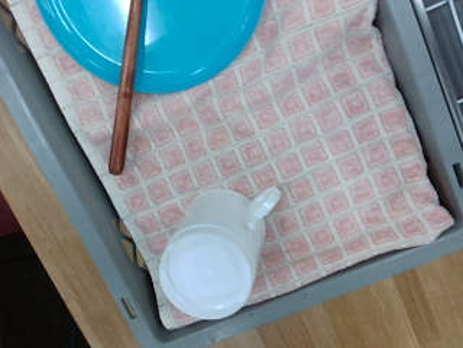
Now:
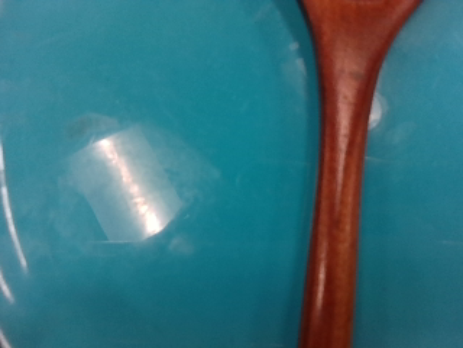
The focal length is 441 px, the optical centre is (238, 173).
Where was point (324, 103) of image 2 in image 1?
out of view
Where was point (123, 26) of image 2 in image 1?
out of view
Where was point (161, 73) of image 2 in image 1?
out of view
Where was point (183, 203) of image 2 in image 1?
out of view
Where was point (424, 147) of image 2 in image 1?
out of view
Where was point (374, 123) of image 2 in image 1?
out of view
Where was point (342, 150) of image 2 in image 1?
out of view
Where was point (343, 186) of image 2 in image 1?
out of view
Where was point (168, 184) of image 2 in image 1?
out of view
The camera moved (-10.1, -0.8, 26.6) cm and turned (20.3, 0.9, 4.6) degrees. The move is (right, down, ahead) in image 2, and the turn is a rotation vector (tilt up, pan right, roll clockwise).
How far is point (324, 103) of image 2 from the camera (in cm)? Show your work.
Same point in image 1: out of view, so can't triangulate
Estimated depth ≈ 8.2 cm
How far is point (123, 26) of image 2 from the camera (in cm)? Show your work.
Same point in image 1: out of view, so can't triangulate
Estimated depth ≈ 9.2 cm
